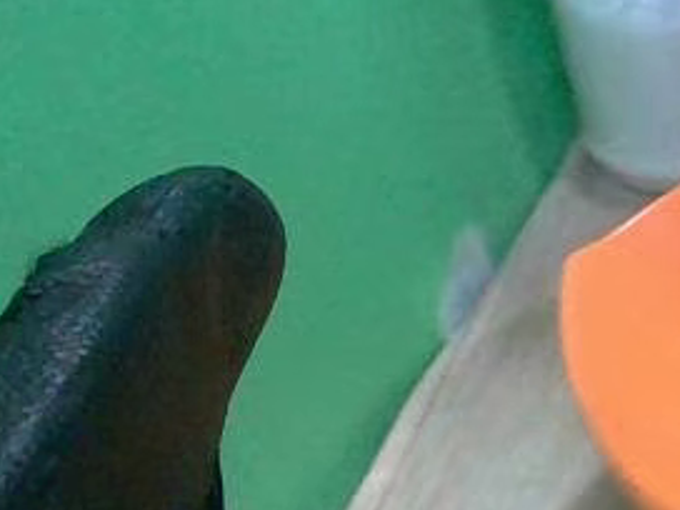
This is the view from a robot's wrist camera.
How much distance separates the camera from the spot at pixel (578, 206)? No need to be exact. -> 0.41 m
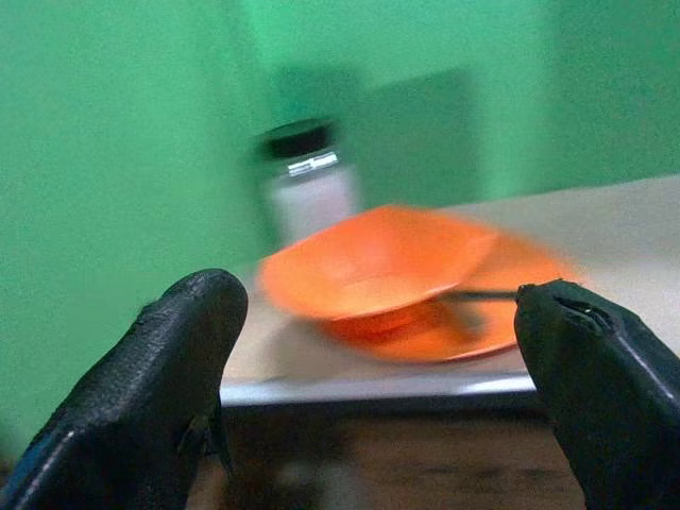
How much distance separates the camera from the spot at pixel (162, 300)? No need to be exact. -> 0.08 m
